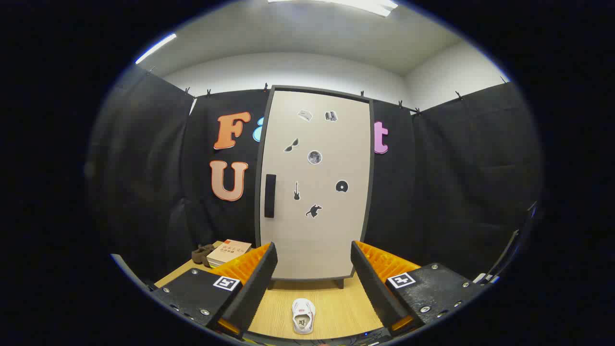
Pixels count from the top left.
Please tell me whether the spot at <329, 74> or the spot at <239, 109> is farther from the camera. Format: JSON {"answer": "spot at <329, 74>"}
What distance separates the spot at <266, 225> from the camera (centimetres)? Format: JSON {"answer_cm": 48.0}
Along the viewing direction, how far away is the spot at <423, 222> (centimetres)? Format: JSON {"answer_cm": 96.8}
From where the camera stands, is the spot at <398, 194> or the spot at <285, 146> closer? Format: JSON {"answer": "spot at <285, 146>"}
